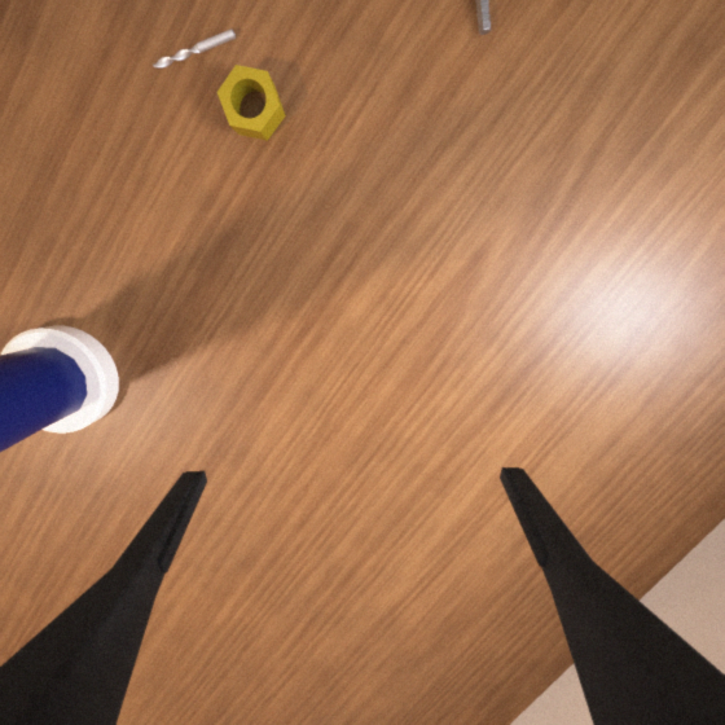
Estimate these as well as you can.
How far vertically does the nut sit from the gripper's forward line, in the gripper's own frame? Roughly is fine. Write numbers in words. twelve centimetres up
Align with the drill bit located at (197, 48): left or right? left
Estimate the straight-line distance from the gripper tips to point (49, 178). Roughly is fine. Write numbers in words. thirty-six centimetres
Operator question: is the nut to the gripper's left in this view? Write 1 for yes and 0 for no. 1
